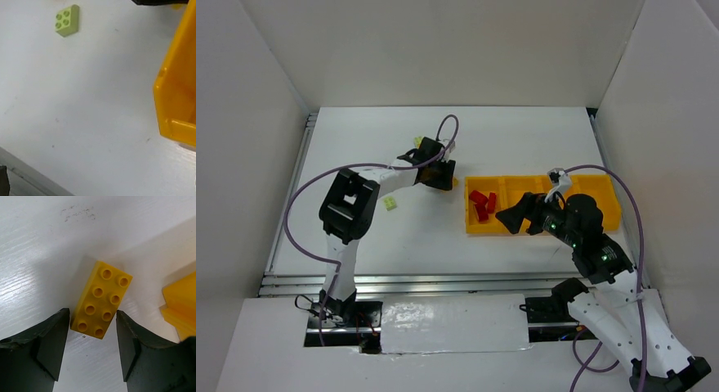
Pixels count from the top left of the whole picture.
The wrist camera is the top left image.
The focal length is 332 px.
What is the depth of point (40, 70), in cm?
55.7
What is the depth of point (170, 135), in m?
0.352
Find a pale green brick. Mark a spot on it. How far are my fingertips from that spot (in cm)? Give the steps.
Where the fingertips would meet: pixel (101, 174), depth ≈ 14.9 cm
Pale green brick: pixel (65, 21), depth ≈ 52.0 cm
Ahead = object depth - fingertip depth = 52.0 - 14.9 = 37.1 cm
Right of the fingertips ≈ -7.0 cm
Down from the fingertips ≈ -19.4 cm
Straight-line distance = √(ahead² + right² + down²) = √(37.1² + (-7.0)² + (-19.4)²) = 42.4 cm
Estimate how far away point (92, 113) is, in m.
0.469
